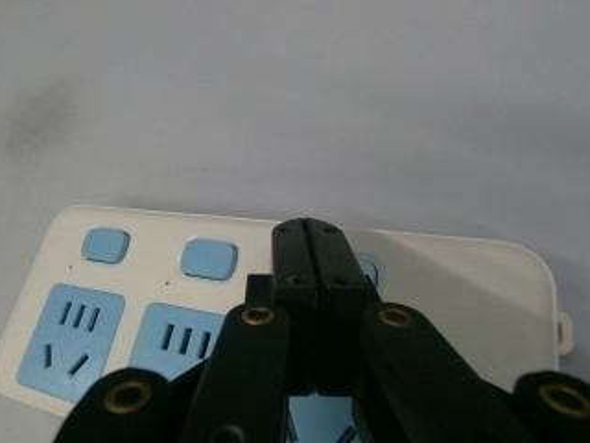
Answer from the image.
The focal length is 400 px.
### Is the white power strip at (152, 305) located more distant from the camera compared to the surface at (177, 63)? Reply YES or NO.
NO.

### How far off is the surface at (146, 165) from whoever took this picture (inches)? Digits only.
7.2

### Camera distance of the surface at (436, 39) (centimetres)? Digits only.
16.8

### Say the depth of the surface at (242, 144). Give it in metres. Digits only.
0.173

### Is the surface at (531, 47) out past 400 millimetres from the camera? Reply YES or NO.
NO.

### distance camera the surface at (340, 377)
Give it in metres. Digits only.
0.077

